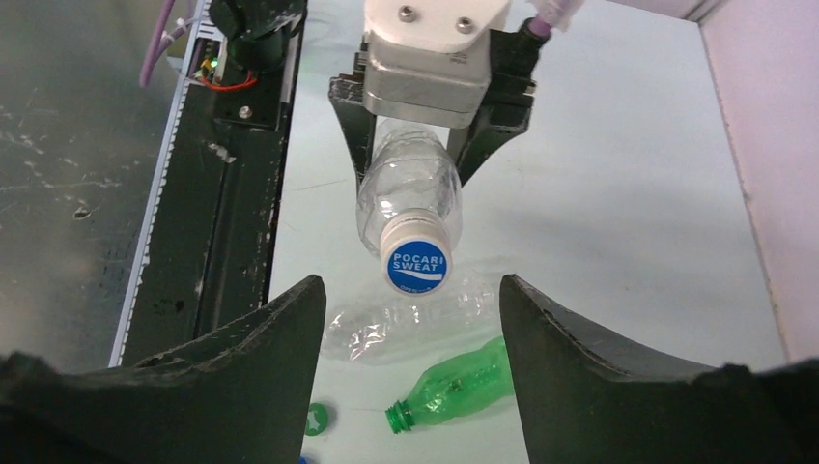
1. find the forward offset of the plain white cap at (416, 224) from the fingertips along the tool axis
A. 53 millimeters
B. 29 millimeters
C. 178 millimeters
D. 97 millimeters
B
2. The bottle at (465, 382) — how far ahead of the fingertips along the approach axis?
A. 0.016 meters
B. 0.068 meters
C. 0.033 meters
B
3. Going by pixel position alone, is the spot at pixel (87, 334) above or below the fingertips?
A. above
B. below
B
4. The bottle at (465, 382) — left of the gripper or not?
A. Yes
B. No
B
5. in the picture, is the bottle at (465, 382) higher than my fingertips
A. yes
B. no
B
